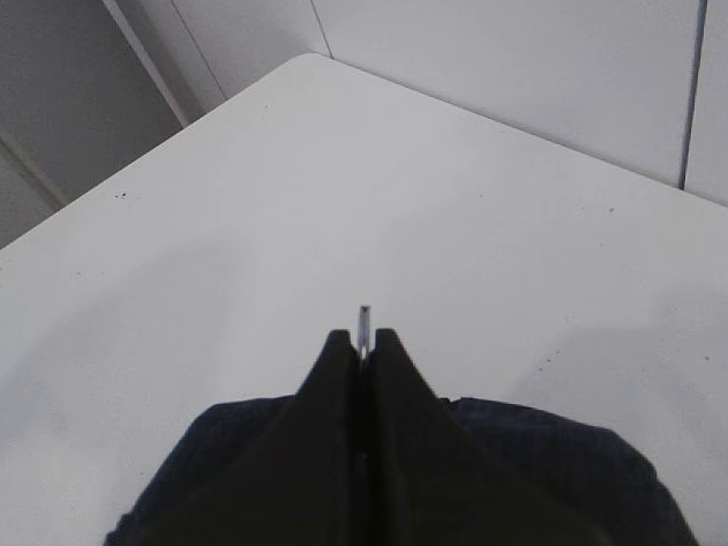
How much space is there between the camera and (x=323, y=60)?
2.124 ft

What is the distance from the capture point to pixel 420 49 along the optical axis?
50.8 cm

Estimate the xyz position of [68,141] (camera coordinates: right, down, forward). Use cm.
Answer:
(-64.4, -28.7, 123.6)

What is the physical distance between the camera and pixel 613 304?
354 mm

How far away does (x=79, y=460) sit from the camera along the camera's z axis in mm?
390

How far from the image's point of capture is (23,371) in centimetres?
45.8

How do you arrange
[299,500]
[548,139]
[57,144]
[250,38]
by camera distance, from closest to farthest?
[299,500], [548,139], [250,38], [57,144]

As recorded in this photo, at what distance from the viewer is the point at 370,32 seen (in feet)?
1.805

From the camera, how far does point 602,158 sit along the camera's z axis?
429 millimetres

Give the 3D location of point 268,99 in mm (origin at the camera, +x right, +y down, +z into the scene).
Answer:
(-107, -194, 628)

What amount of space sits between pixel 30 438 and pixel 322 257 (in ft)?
0.804

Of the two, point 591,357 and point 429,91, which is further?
point 429,91

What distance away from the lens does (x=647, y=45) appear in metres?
0.338

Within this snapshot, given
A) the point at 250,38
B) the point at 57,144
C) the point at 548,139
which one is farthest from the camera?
the point at 57,144

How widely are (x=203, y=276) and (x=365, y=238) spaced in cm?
13.9

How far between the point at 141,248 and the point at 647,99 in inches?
16.73

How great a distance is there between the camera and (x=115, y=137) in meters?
1.322

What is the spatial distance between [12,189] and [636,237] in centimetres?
123.2

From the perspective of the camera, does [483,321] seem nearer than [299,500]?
No

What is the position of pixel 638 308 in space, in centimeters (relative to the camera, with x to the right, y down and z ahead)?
(16.7, 2.2, 34.7)

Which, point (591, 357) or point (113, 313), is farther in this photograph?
point (113, 313)

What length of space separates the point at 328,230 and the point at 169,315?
0.472 feet

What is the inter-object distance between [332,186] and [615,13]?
256 millimetres
